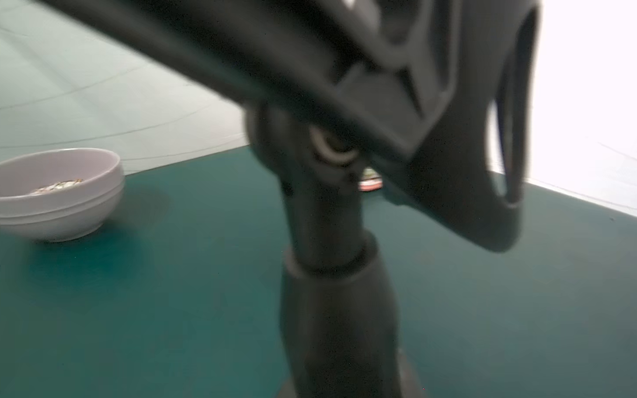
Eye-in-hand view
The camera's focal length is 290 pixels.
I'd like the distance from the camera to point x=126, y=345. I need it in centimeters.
approximately 22.8 cm
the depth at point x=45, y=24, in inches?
approximately 15.7 in
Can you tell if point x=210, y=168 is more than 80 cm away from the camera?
nope
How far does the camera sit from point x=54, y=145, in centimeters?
approximately 43.8 cm
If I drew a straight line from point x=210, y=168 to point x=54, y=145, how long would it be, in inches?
approximately 7.8 in
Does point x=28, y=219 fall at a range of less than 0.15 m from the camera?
nope
